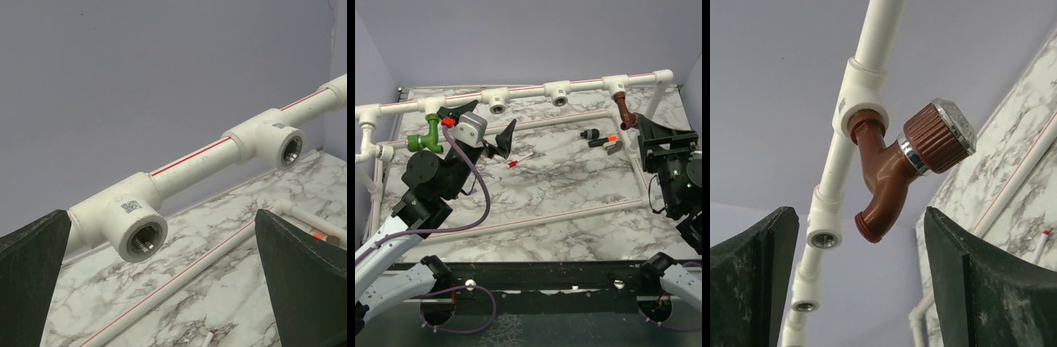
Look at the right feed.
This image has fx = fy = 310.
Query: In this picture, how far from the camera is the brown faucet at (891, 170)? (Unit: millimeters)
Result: about 176 mm
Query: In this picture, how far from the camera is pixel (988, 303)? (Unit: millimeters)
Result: about 68 mm
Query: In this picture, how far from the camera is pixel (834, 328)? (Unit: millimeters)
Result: about 850 mm
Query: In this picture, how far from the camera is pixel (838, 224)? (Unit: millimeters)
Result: about 319 mm
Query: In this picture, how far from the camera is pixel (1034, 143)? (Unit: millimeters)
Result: about 595 mm
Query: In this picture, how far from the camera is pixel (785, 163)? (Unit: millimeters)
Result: about 845 mm
